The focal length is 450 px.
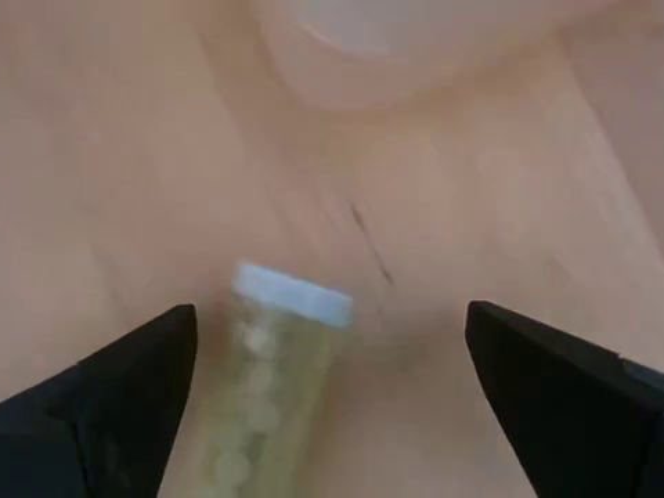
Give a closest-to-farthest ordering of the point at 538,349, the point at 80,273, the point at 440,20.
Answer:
the point at 538,349 < the point at 80,273 < the point at 440,20

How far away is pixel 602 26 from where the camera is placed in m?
0.13

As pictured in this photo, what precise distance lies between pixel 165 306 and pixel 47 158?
0.160ft

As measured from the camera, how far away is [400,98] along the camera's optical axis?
121 mm

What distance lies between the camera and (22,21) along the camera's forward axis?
0.11 metres

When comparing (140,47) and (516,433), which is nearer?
(516,433)

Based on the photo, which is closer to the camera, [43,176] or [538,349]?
[538,349]

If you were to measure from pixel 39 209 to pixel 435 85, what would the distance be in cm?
10.8

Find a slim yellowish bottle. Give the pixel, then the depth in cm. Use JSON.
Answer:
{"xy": [269, 381], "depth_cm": 10.9}

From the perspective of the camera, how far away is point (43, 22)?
4.34 inches

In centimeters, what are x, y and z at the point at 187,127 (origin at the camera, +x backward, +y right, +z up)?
(-11.3, -3.8, 3.1)

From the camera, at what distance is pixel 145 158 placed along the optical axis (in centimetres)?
11.0

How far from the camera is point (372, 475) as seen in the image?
0.11 meters

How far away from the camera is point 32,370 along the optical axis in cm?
10.0

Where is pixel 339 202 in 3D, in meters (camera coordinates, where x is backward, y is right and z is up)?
(-0.116, 0.002, 0.012)

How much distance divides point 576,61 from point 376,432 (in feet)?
0.38

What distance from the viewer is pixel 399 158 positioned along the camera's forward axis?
0.393 feet

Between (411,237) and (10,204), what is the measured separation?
0.338ft
